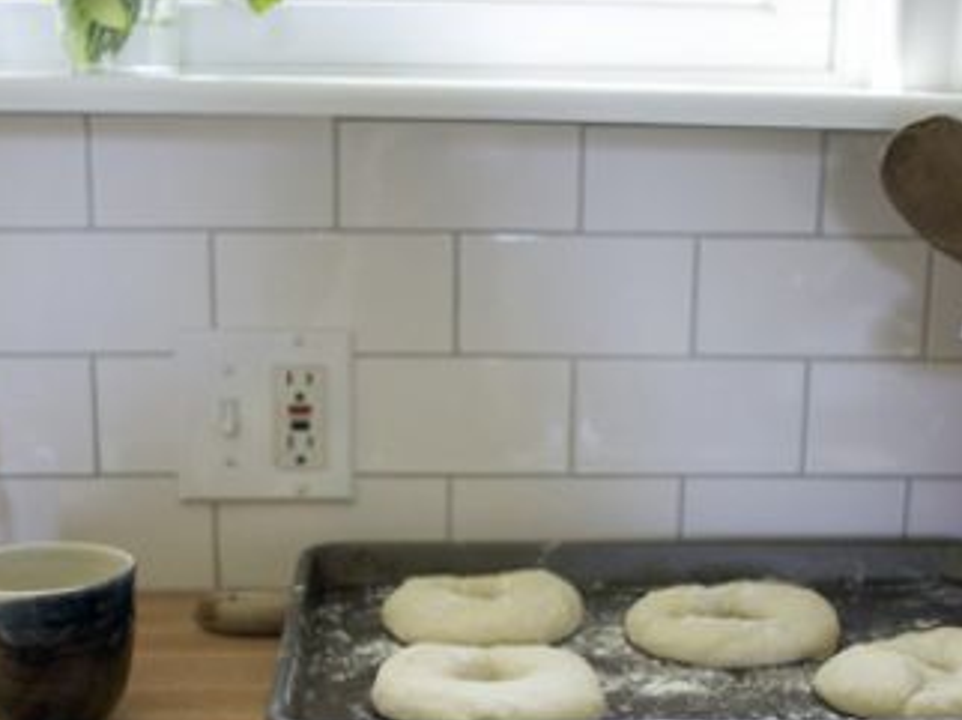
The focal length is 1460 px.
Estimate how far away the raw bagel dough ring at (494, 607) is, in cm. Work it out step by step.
Endpoints: (380, 610), (584, 605)
True span ≈ 13.8 cm
Span in the image = sqrt((584 - 380)^2 + (610 - 605)^2) = 204 px
Depth = focal length * true span / span in the image = 1460 * 13.8 / 204 = 98.8 cm
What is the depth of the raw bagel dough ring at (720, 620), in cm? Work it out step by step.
Endpoints: (624, 632), (838, 617)
True span ≈ 14.2 cm
Span in the image = sqrt((838 - 624)^2 + (632 - 617)^2) = 215 px
Depth = focal length * true span / span in the image = 1460 * 14.2 / 215 = 96.4 cm
